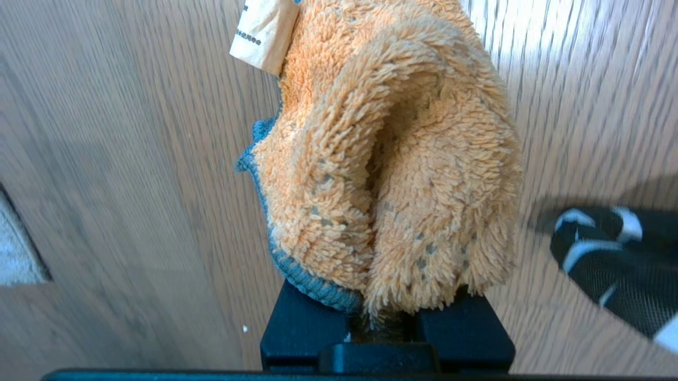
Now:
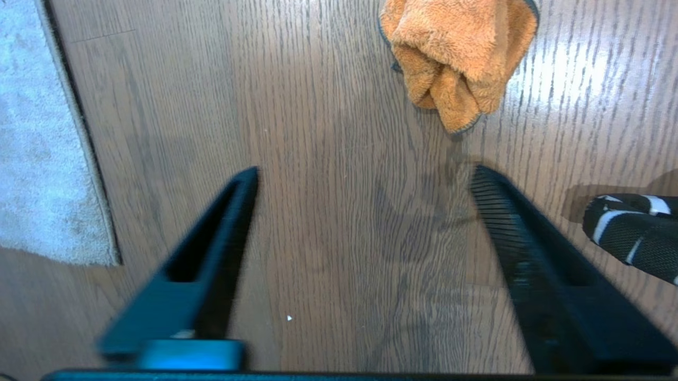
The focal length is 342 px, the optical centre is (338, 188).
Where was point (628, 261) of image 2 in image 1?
[599, 302]
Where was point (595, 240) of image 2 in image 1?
[564, 270]
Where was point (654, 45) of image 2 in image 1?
[640, 37]
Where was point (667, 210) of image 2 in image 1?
[640, 231]
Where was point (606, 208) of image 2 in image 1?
[577, 236]
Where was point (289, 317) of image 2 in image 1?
[245, 328]
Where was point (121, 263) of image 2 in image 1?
[50, 280]
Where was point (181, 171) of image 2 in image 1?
[98, 181]
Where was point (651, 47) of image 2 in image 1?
[636, 40]
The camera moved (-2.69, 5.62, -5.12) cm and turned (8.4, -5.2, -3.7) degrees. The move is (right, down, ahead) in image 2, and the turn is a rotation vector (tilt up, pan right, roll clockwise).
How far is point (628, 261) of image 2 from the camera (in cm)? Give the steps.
Match in image 1: (599, 302)
Lens distortion: too large to triangulate
Estimated depth ≈ 22.3 cm
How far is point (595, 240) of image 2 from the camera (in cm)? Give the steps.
Match in image 1: (564, 270)
Lens distortion: small
Without the rotation = (564, 270) rotated by (-8.4, 5.2, 3.7) degrees = (617, 351)
Disparity in y = 351 - 240 = 111 px
Pixels from centre = 351 - 188 = 163 px
Depth = (focal length * move down - pixels from centre * move ahead) / disparity = (342 * 5.62 - 163 * (-5.12)) / 111 = (1922.04 - (-834.56)) / 111 = 2756.6 / 111 = 24.8 cm
